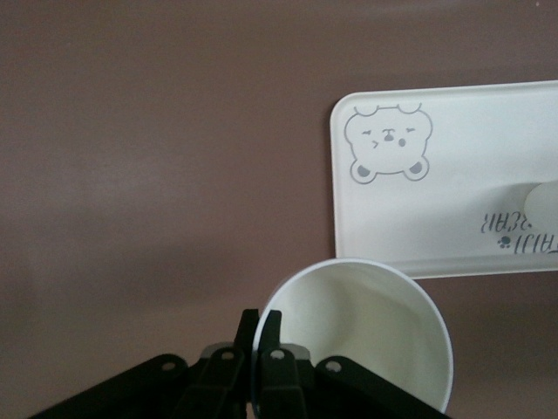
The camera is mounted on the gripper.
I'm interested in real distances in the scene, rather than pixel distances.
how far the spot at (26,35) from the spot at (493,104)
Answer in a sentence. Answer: The vector from the spot at (26,35) to the spot at (493,104) has a length of 21.5 inches.
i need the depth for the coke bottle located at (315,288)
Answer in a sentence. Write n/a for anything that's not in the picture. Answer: n/a
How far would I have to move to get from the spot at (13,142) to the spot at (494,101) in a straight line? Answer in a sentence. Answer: The 3D distance between the spot at (13,142) and the spot at (494,101) comes to 22.4 inches.
